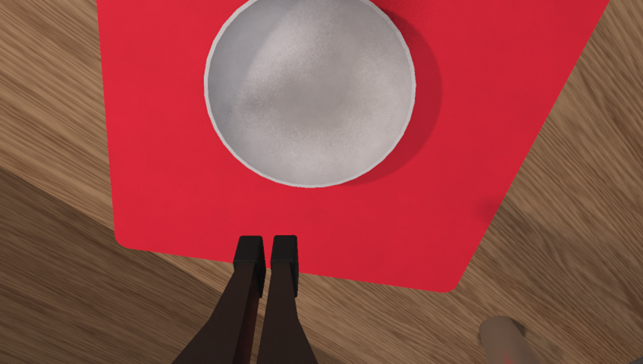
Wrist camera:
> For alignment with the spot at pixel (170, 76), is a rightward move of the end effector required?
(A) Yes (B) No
B
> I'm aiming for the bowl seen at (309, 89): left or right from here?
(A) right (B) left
A
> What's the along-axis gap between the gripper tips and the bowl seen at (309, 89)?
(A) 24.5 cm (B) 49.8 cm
A
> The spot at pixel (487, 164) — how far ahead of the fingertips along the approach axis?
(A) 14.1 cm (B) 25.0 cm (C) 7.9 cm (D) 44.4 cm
B
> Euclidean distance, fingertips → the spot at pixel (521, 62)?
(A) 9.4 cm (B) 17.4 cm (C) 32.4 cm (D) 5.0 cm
C
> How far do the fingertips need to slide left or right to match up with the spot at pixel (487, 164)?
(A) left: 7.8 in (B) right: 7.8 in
B
